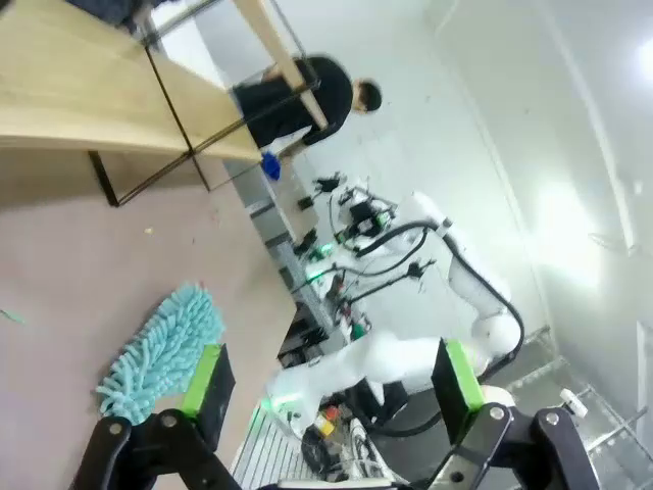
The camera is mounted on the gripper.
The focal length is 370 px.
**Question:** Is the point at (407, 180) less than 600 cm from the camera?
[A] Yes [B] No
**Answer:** [A]

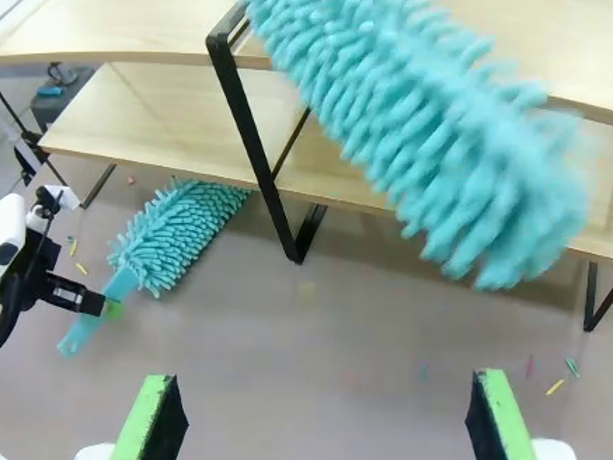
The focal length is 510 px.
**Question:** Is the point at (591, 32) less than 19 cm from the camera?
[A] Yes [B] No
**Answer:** [B]

